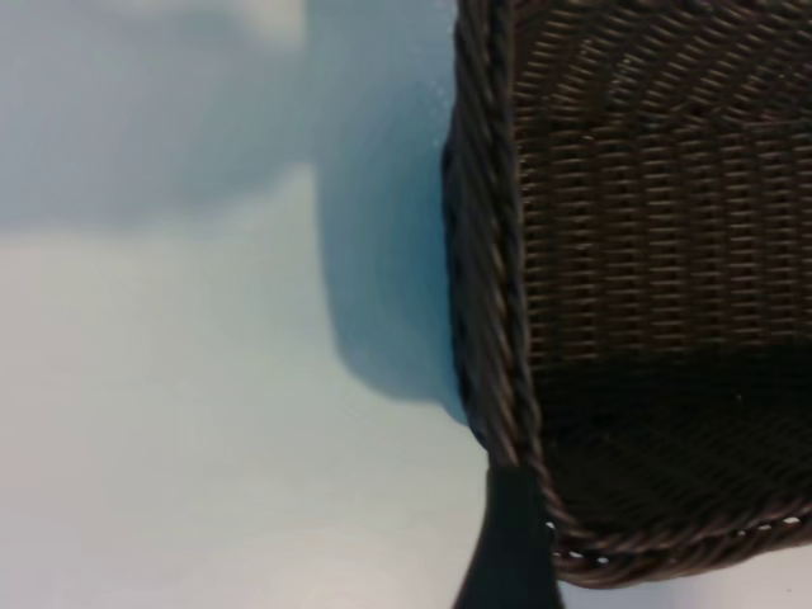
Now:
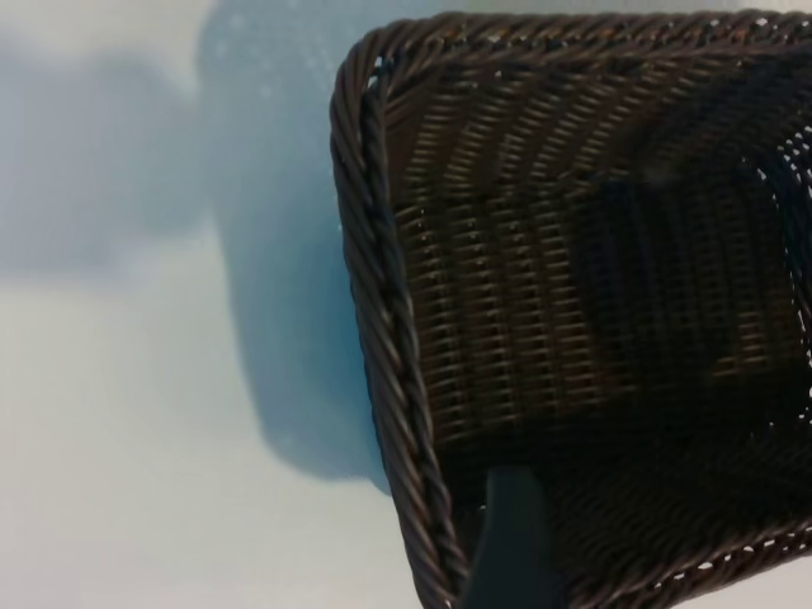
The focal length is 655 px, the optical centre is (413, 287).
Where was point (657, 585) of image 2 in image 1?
[741, 533]
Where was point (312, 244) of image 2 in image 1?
[407, 157]
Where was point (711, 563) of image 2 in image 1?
[798, 518]
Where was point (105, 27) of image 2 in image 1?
out of view
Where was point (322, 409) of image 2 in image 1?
[402, 326]
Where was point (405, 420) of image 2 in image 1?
[503, 332]
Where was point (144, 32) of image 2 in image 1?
out of view
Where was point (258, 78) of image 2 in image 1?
out of view
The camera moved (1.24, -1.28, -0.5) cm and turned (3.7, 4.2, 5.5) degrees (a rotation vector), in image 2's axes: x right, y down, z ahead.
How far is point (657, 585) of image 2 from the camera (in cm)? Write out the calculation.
In image 1: (741, 533)
Lens distortion: small
Corrected for the turn = (741, 533) rotated by (-3.7, -4.2, -5.5) degrees = (714, 543)
Shift in x = 714 - 657 = 57 px
Pixels from centre = 714 - 413 = 301 px
Depth = (focal length * move right - pixels from centre * move ahead) / shift = (655 * 1.24 - 301 * (-0.5)) / 57 = (812.2 - (-150.5)) / 57 = 962.7 / 57 = 16.9 cm
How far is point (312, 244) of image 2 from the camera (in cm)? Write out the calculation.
In image 1: (407, 157)
Lens distortion: small
Corrected for the turn = (407, 157) rotated by (-3.7, -4.2, -5.5) degrees = (349, 203)
Shift in y = 203 - 244 = -41 px
Pixels from centre = 203 - 287 = -84 px
Depth = (focal length * move down - pixels from centre * move ahead) / shift = (655 * (-1.28) - (-84) * (-0.5)) / (-41) = (-838.4 - 42) / (-41) = -880.4 / (-41) = 21.5 cm
